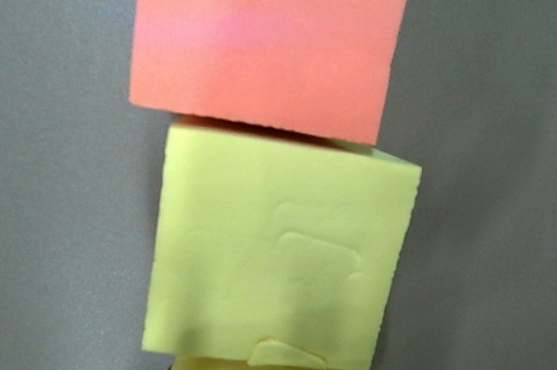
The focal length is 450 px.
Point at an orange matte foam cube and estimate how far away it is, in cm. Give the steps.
Position in the image: (263, 30)
Opposite edges: (137, 17), (395, 40)
Size in the image = √((395 − 137)² + (40 − 17)²) = 259 px
Real size ≈ 5.8 cm
Distance = focal length × real size ÷ size in the image = 450 × 5.8 ÷ 259 = 10.1 cm
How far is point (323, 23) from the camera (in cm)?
10.1
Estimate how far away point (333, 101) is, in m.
0.107
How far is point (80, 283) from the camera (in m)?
0.169
